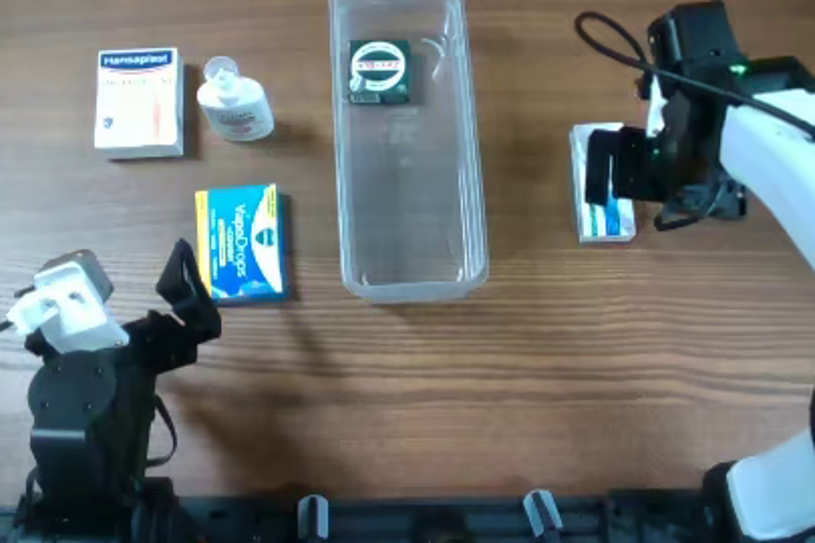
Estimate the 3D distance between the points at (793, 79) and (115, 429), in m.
0.509
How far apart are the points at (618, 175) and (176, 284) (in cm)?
37.9
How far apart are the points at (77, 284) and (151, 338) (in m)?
0.116
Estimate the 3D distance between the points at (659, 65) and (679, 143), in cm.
8.9
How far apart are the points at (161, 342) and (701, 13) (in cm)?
48.5
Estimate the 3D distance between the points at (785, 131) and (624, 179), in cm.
22.9
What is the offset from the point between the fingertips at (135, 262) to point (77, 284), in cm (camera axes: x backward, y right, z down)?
1.0, -4.7, 1.8
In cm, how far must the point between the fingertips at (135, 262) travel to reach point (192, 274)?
6.0
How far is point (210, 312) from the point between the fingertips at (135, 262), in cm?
10.0
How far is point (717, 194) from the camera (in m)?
0.792
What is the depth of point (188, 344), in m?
0.727
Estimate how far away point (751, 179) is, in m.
0.595
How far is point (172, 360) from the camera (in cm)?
73.3
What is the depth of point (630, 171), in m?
0.792
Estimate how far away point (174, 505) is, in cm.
70.2
